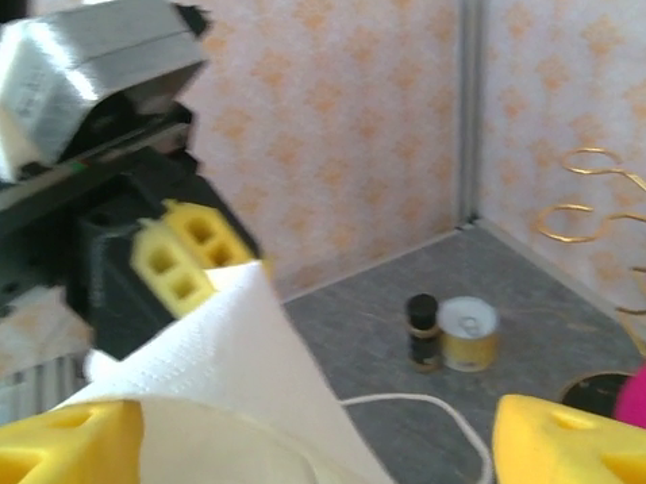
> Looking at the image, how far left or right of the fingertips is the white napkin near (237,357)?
1.8 cm to the left
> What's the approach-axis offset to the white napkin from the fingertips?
2.0 cm
